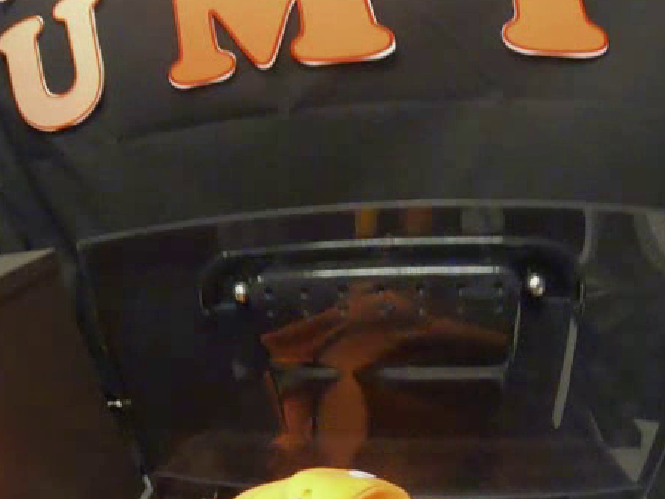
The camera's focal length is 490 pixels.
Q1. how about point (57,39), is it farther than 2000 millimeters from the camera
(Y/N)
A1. N

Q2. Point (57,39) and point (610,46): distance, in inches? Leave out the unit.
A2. 40.5

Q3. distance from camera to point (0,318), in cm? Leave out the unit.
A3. 24.9

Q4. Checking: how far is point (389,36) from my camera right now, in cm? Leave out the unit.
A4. 67.7

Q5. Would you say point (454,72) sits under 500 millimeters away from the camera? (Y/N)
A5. N

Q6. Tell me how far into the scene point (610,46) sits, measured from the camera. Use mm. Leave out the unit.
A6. 590

